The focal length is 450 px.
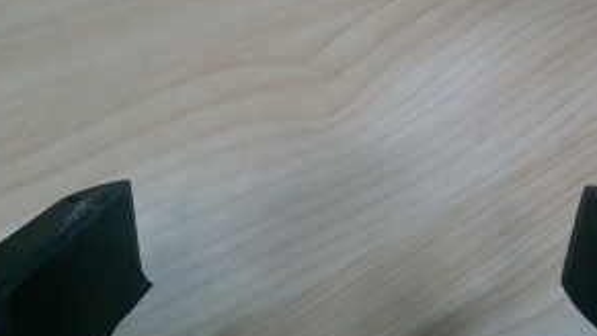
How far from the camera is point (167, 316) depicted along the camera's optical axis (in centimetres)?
12.2

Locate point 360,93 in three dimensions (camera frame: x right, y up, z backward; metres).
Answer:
(0.022, 0.026, -0.158)

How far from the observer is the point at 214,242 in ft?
0.433

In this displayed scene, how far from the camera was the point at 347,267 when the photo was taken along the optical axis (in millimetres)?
128

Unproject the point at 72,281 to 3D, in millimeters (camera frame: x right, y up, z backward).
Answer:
(-34, -17, -67)

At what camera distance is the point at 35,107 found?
0.510ft

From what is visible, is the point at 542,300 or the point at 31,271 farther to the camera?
the point at 542,300

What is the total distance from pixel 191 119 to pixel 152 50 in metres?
0.036

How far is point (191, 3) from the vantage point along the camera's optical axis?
180mm

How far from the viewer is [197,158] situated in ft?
0.478

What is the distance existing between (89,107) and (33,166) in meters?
0.027

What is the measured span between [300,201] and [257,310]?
0.115ft

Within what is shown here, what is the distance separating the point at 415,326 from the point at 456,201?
41 millimetres

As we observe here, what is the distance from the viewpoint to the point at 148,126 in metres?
0.152

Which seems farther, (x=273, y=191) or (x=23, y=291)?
(x=273, y=191)

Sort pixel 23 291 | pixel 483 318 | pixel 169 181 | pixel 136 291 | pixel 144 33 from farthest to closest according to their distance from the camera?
pixel 144 33 → pixel 169 181 → pixel 483 318 → pixel 136 291 → pixel 23 291

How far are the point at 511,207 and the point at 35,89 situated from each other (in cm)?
16.5

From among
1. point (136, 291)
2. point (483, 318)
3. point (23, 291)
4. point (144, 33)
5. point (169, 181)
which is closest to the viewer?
point (23, 291)

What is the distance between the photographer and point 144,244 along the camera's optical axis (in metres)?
0.132

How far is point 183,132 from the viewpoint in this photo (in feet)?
0.494

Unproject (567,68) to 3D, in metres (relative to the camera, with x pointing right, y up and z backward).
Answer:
(0.099, 0.037, -0.163)

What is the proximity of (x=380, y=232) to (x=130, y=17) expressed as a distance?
0.127m
